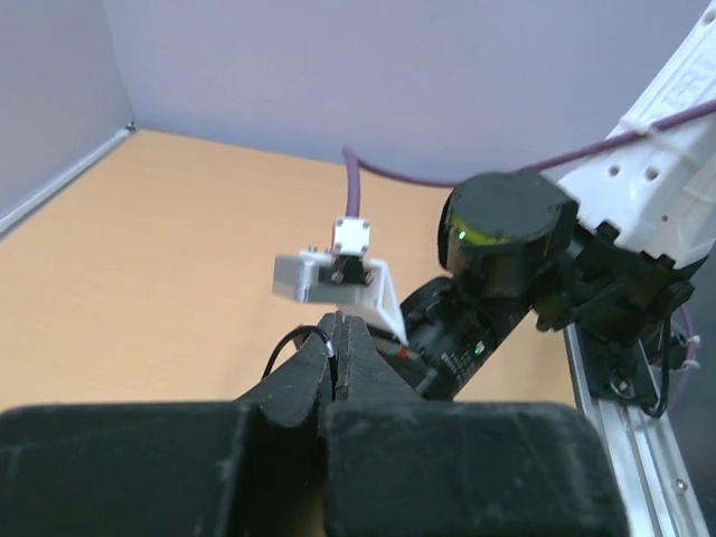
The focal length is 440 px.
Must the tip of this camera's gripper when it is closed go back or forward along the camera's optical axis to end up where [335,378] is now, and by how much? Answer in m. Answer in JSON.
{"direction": "back", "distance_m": 0.057}

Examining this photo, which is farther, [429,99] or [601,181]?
[429,99]

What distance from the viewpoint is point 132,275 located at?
1.727ft

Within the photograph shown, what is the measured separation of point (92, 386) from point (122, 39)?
0.582m

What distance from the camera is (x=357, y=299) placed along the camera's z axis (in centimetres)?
24.8

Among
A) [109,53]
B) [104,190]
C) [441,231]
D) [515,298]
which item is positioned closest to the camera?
[441,231]

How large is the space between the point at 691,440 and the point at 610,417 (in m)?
0.081

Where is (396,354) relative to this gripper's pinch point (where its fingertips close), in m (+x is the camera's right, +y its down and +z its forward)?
(0.025, 0.026, 0.083)

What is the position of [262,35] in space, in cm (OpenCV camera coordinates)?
(-15.0, -36.4, 66.0)

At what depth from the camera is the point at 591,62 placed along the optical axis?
606 millimetres

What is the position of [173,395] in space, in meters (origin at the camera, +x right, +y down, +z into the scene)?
(-0.180, 0.116, 0.419)

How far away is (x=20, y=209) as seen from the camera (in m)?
0.592

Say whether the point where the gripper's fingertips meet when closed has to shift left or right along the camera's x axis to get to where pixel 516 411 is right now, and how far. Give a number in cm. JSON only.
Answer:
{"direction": "right", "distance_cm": 1.8}

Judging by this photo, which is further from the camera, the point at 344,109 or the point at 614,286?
the point at 344,109

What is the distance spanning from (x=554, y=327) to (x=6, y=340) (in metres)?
0.520

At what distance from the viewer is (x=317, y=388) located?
84 millimetres

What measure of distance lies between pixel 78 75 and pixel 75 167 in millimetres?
137

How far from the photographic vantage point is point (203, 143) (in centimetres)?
76.7

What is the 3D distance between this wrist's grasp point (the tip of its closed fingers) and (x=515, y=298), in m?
0.176

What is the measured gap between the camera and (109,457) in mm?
32

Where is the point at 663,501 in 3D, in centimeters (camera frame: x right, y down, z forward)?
(27.1, 20.3, 38.9)

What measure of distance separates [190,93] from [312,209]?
0.321 metres

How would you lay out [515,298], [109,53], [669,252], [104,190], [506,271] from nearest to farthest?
[506,271] → [515,298] → [669,252] → [104,190] → [109,53]

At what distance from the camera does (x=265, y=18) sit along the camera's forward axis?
643mm

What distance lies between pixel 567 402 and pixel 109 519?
499 millimetres

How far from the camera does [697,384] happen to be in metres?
0.489

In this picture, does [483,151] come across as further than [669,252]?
Yes
